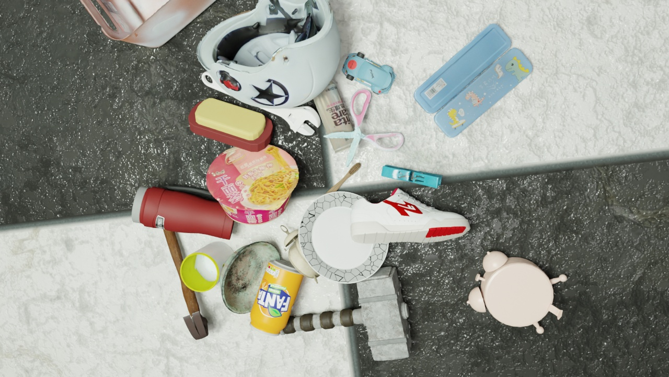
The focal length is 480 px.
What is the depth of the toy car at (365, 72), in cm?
95.6
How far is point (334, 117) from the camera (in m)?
0.938
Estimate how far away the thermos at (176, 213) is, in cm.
100.8
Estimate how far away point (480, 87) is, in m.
0.924
